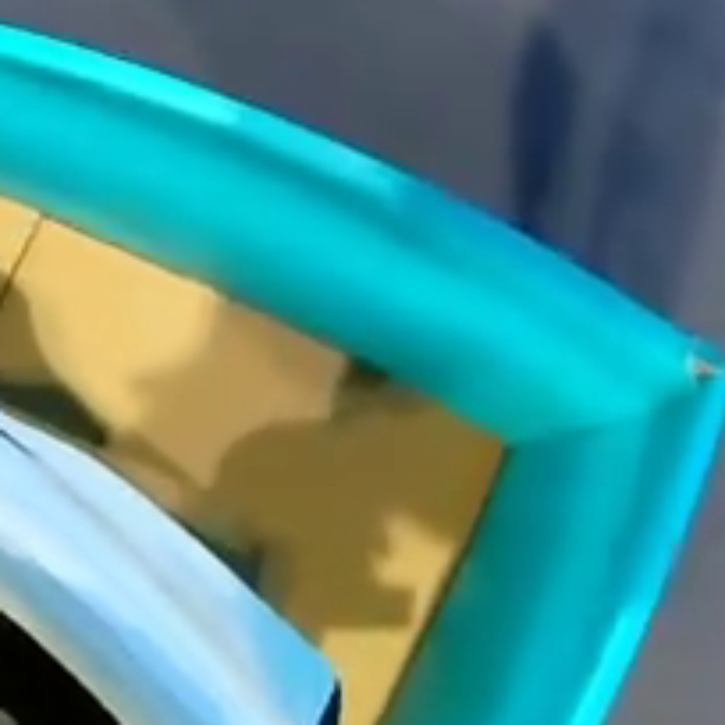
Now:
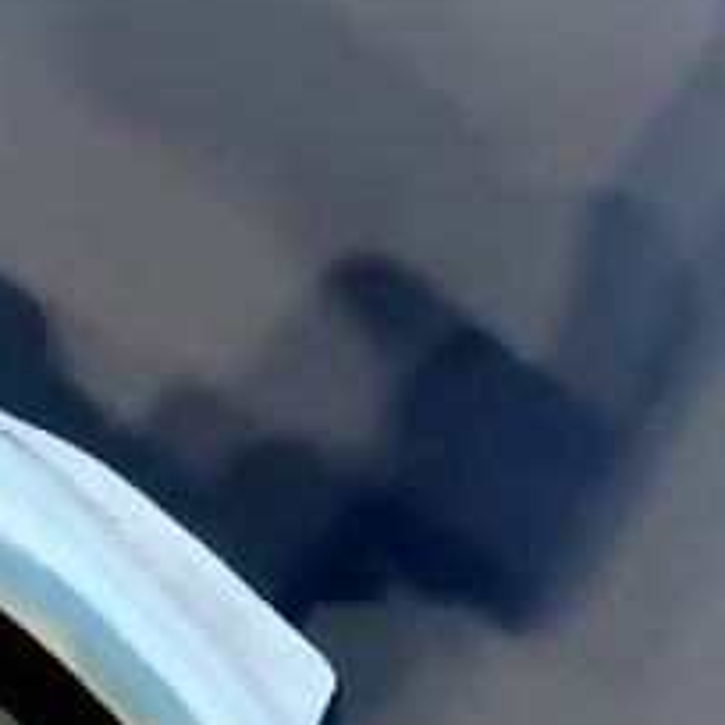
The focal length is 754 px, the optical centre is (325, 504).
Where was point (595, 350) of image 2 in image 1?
out of view
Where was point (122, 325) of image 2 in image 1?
out of view
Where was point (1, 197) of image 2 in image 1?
out of view
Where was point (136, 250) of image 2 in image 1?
out of view
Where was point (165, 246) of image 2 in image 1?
out of view
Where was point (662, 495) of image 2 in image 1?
out of view
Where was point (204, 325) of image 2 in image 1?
out of view
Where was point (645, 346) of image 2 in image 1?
out of view
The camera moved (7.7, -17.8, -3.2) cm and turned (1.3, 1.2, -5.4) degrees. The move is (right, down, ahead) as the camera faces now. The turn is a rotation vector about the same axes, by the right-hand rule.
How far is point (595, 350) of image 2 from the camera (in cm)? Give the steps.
In image 1: out of view, so can't triangulate
Depth ≈ 33.9 cm
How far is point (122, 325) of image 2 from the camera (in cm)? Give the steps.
In image 1: out of view, so can't triangulate
Depth ≈ 31.9 cm
